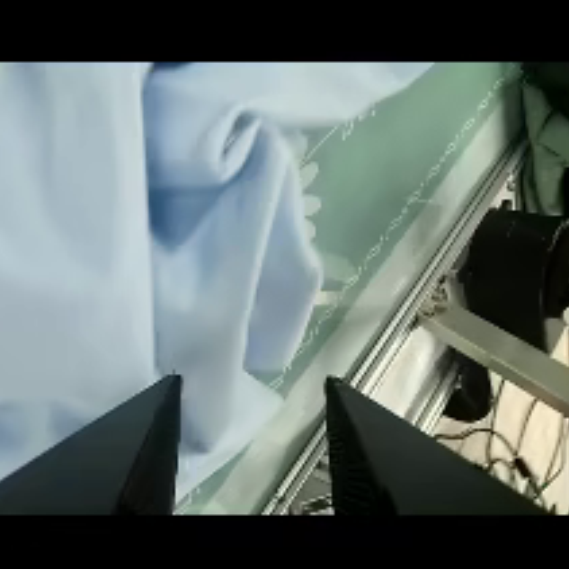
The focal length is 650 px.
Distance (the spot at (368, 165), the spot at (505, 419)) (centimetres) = 46.7
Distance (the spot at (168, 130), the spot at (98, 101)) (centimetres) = 4.3
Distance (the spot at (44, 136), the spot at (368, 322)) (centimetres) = 31.2
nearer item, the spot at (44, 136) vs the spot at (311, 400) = spot at (44, 136)
